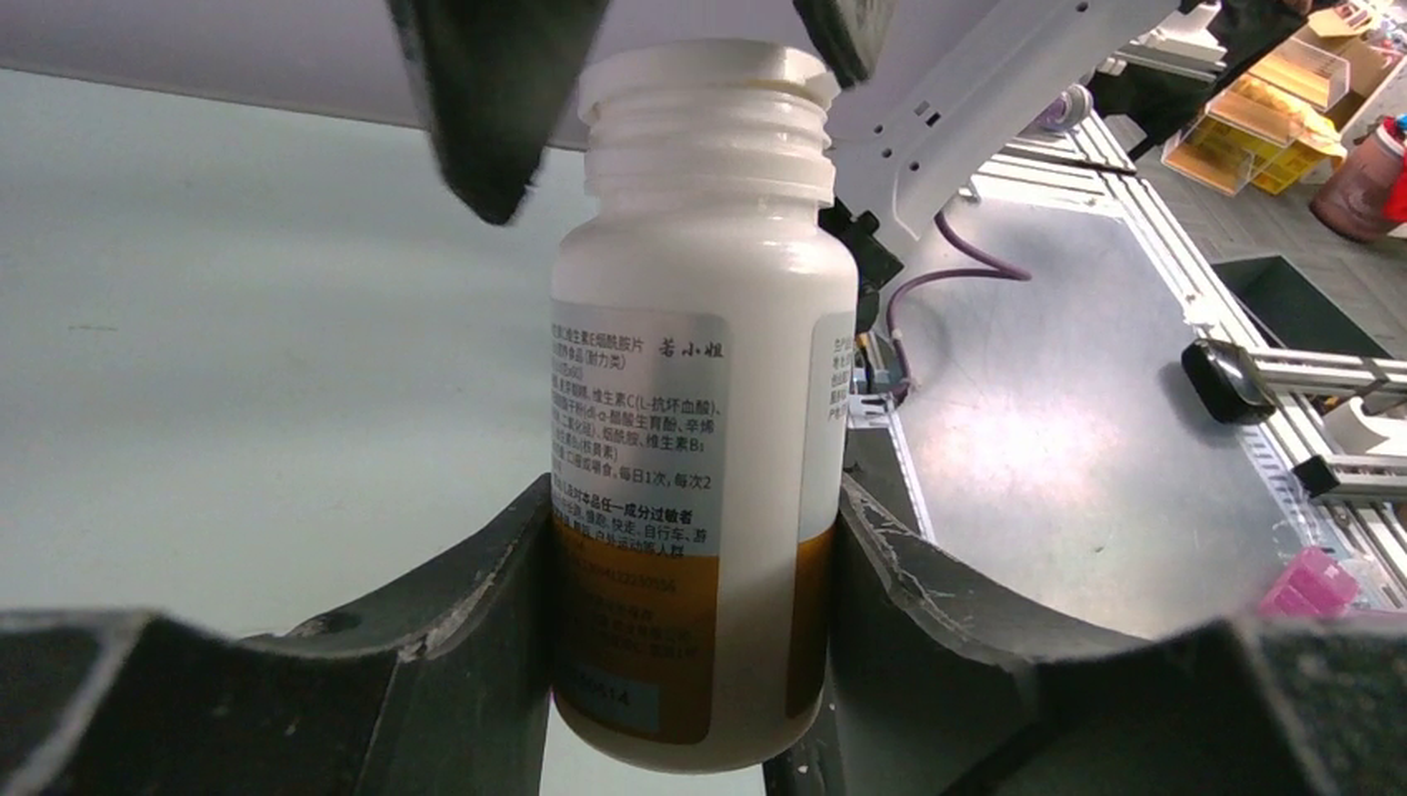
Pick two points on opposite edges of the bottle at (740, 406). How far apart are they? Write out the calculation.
Actual span ~ 4.5 cm
Edges: (553, 406), (847, 406)
Span in pixels = 847 - 553 = 294 px
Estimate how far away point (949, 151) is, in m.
0.40
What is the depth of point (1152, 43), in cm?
120.5
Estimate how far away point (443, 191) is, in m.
0.57
